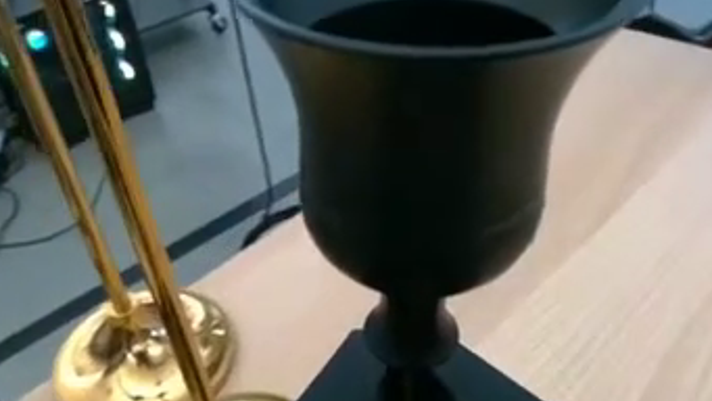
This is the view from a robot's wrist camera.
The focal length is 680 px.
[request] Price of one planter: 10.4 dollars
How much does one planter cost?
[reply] One planter costs 10.4 dollars.
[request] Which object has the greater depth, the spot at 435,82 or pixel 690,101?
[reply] Pixel 690,101
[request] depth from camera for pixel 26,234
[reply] 200 centimeters
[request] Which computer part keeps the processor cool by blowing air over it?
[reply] The cooling fan
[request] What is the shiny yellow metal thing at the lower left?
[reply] A round gold-coloured base
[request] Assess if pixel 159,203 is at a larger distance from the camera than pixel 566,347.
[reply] Yes
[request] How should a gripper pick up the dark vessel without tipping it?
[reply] Grip it gently around the narrow stem or the body, and lift it straight up while keeping it level.
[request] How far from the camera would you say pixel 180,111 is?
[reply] 251 centimeters
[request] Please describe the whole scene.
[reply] A dark urn-shaped vessel with a flared rim and a square base stands on a light wood surface. To its left are shiny gold-coloured rods and a round metal base. Behind them is a grey floor with a dark stripe, some cables and a dark device with glowing lights.
